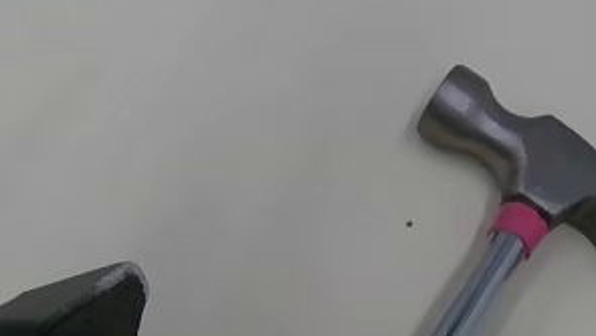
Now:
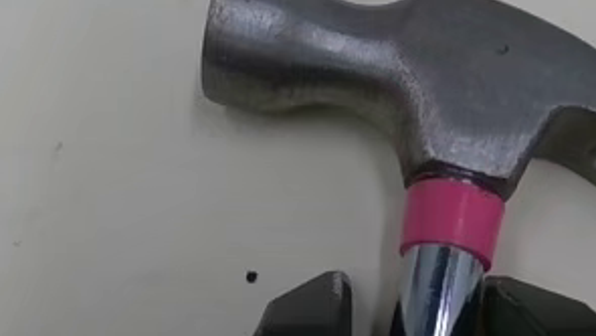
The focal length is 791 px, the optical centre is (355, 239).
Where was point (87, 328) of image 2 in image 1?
[320, 210]
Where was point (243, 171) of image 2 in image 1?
[420, 170]
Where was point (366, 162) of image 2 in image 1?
[482, 188]
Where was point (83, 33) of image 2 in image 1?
[364, 75]
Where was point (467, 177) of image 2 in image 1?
[535, 208]
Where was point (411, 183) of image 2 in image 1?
[505, 202]
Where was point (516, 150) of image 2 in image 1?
[563, 205]
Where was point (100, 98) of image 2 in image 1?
[361, 108]
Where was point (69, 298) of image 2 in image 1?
[316, 193]
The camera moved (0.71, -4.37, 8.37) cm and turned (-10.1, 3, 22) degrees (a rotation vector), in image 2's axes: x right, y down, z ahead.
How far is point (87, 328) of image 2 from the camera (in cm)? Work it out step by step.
In image 1: (320, 210)
Lens distortion: small
With the camera's turn undone = (320, 210) rotated by (10.1, -3, -22) degrees = (243, 95)
Shift in y = 95 - 328 = -233 px
Pixels from centre = 95 - 239 = -144 px
Depth = (focal length · move down - pixels from centre · move ahead) / shift = (791 · (-4.37) - (-144) · 8.37) / (-233) = (-3456.67 - (-1205.28)) / (-233) = -2251.39 / (-233) = 9.7 cm
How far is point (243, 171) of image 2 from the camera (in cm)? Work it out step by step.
In image 1: (420, 170)
Lens distortion: small
With the camera's turn undone = (420, 170) rotated by (10.1, -3, -22) degrees = (322, 17)
Shift in y = 17 - 171 = -154 px
Pixels from centre = 17 - 239 = -222 px
Depth = (focal length · move down - pixels from centre · move ahead) / shift = (791 · (-4.37) - (-222) · 8.37) / (-154) = (-3456.67 - (-1858.14)) / (-154) = -1598.53 / (-154) = 10.4 cm
